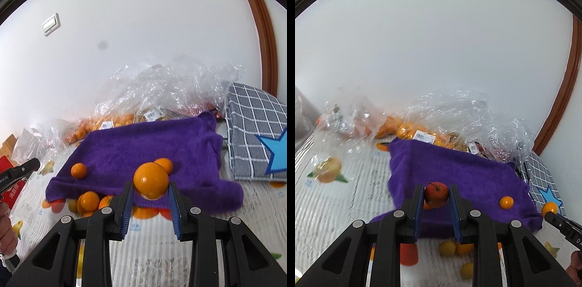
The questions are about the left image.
From where this photo was taken, how far away is point column 182, row 105?
=> 0.367 meters
Is point column 243, row 62 farther from the camera than point column 135, row 214, or is it the other way around?
=> point column 243, row 62
Which one is deeper in the image, point column 252, row 154 or point column 185, row 85?
=> point column 185, row 85
So how far away from us is the purple towel @ column 143, row 145 in this picture?
=> 0.331 meters
Find out if point column 248, row 160 is farther than 0.1 meters from the camera
Answer yes or no.
=> yes
Quick one: depth of point column 151, row 178?
=> 0.105 meters
